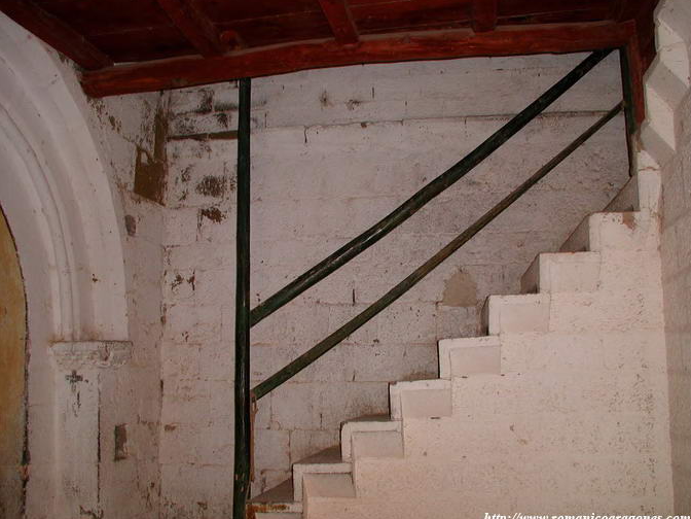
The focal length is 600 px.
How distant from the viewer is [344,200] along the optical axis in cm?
346

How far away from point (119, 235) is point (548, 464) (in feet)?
7.72

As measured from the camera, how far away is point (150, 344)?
340 cm

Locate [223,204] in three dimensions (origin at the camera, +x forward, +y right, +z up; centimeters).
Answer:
(357, -72, 33)

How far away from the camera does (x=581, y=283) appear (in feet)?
8.13

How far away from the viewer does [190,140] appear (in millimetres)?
3665

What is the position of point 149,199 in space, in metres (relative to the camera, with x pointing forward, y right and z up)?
(3.48, -1.14, 0.35)

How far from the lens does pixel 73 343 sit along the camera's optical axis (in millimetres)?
2922

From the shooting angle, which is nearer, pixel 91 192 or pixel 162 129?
pixel 91 192

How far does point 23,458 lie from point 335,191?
2090 mm

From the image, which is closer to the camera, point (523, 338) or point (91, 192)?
point (523, 338)

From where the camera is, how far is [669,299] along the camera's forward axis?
7.80ft

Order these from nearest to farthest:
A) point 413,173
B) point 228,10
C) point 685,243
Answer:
point 685,243
point 228,10
point 413,173

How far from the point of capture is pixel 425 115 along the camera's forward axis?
346 centimetres

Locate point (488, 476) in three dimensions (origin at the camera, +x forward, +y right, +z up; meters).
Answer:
(2.48, 0.59, -0.90)

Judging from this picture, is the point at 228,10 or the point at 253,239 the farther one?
the point at 253,239

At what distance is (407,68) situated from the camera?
11.5 ft

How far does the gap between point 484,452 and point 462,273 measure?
1097 mm

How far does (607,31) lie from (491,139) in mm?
734

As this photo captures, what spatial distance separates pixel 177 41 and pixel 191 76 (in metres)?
0.18

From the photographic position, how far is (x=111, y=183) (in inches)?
124

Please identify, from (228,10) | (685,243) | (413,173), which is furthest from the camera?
(413,173)

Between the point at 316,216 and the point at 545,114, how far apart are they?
1.40m
